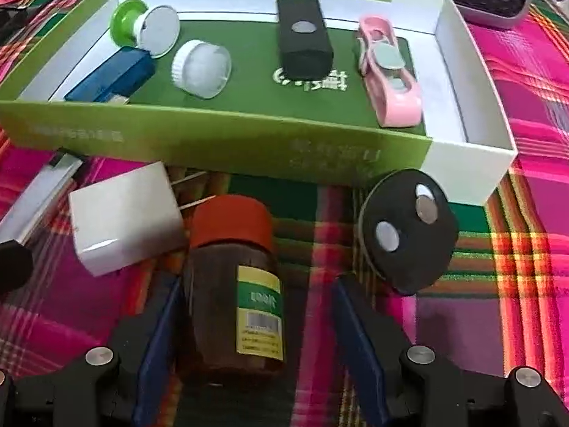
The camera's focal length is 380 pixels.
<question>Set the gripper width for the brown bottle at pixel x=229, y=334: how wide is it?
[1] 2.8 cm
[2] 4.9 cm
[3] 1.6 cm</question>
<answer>1</answer>
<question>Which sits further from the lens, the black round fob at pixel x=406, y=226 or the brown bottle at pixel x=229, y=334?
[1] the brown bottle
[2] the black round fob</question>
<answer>2</answer>
